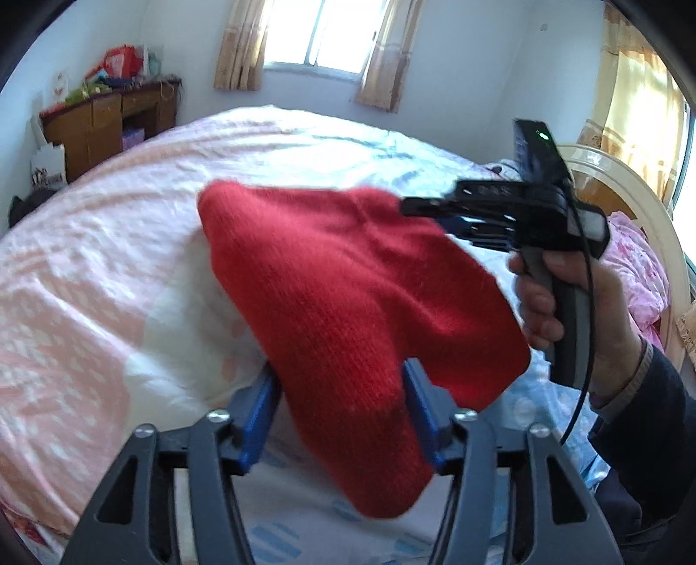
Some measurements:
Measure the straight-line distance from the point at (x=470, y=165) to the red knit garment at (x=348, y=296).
About 141.0 cm.

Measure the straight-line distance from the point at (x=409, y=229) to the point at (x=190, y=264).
About 18.0 cm.

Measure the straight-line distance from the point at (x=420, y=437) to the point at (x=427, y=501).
About 9.2 cm.

